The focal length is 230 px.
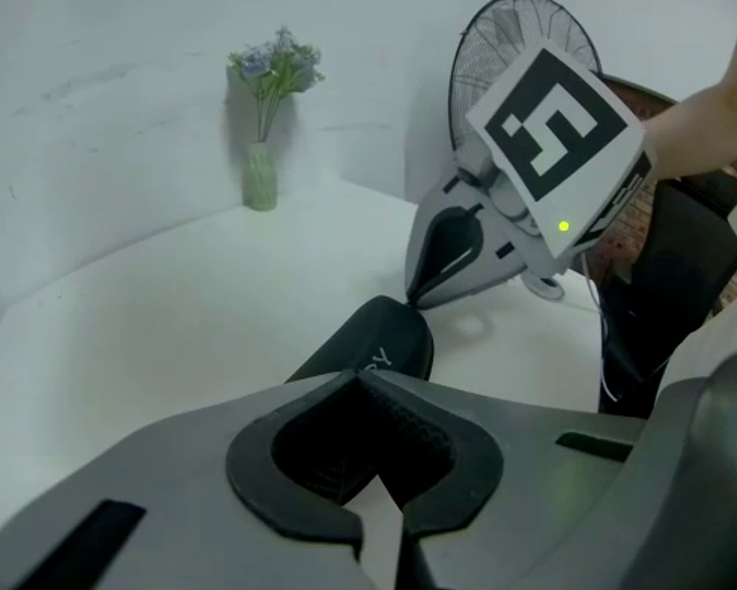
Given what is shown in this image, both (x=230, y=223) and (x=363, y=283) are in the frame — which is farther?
(x=230, y=223)

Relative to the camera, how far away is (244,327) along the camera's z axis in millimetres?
202

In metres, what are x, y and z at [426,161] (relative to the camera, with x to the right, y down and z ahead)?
(0.239, -0.520, 0.797)

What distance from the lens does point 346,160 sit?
1.737 ft

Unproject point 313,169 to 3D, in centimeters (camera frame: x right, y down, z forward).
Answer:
(-12.8, -29.6, 47.4)

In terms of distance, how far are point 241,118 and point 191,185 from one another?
155 mm

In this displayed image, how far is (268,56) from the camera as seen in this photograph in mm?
183

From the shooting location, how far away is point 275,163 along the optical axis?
0.398 metres

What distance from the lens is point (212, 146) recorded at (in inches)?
11.54

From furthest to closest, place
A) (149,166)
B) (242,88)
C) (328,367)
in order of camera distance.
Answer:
(242,88) → (149,166) → (328,367)

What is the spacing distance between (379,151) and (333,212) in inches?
14.08

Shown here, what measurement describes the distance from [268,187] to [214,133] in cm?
14.2

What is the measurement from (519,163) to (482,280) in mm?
81

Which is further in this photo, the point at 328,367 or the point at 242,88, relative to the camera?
the point at 242,88

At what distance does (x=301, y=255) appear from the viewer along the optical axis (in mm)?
293

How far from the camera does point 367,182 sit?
24.78 inches

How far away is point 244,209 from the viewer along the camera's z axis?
38.0 centimetres
